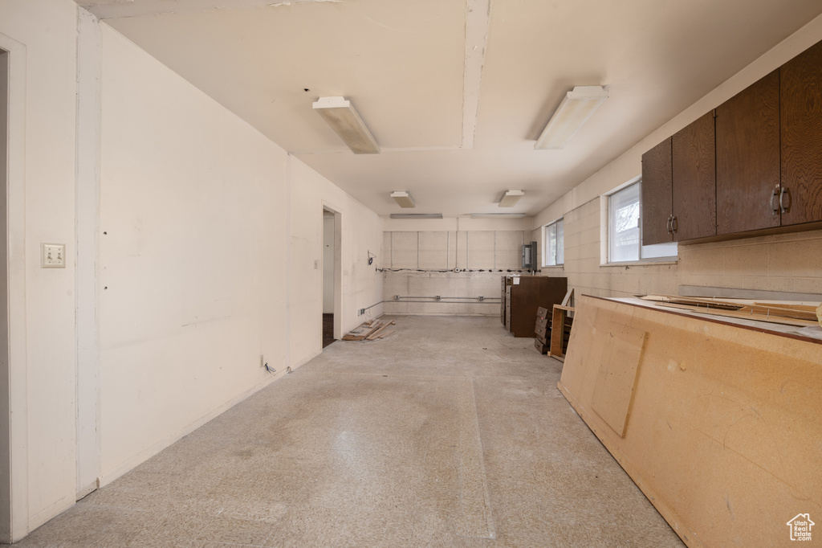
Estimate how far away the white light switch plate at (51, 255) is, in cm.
149.0
